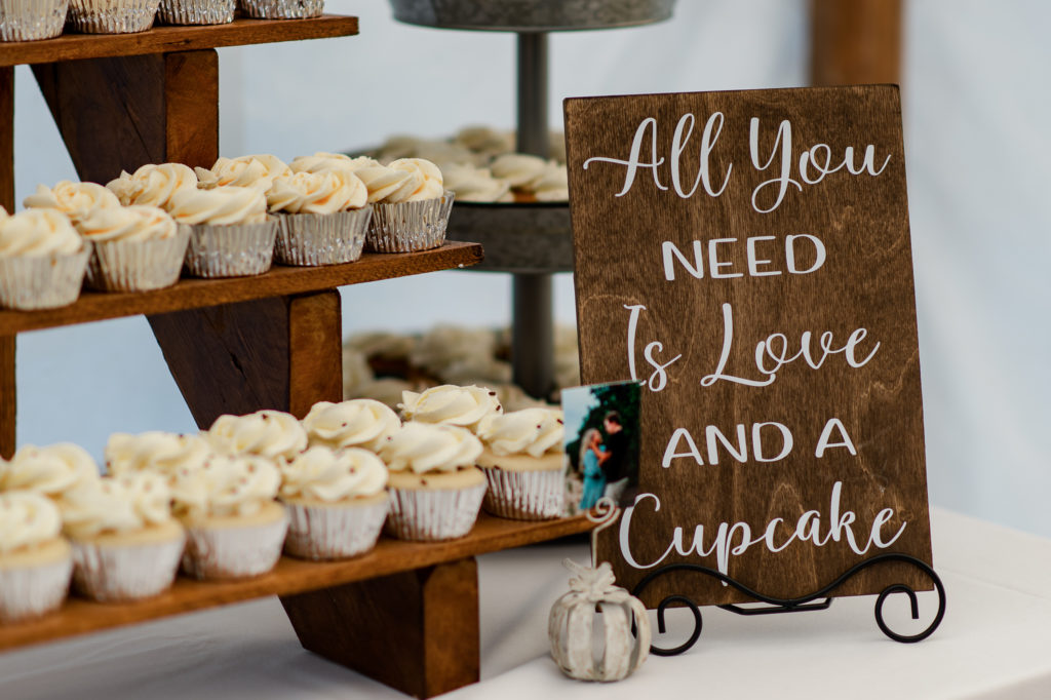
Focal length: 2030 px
Give me the longest visible dimension of the small photograph of couple. 0.08 metres
Give me the longest visible dimension of the white paper cupcake liner at (125, 569). 0.07 metres
The white ceramic pumpkin width? 0.07 metres
How wide does the small photograph of couple measure? 0.05 metres
Can I get the width of the white frosted cupcake at (122, 537)? 0.07 metres
